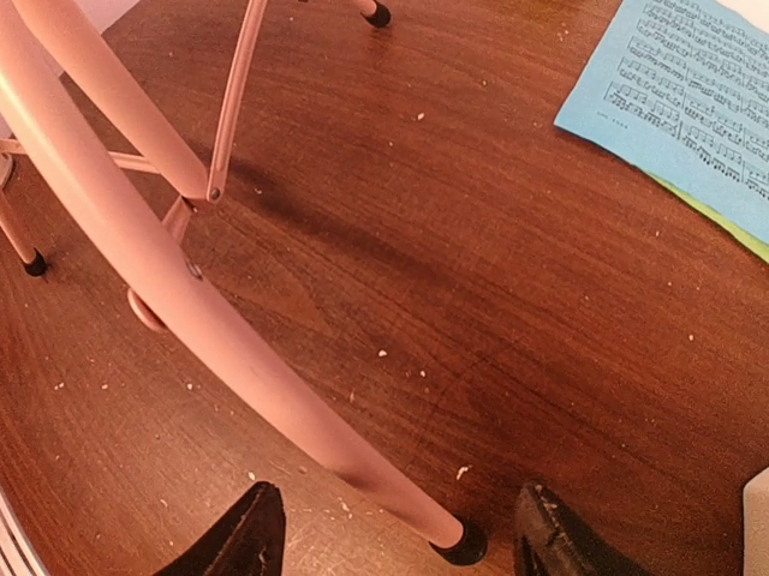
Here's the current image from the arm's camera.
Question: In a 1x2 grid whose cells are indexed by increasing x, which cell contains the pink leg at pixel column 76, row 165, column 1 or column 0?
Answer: column 0

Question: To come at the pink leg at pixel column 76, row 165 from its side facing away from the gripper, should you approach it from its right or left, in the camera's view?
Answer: left

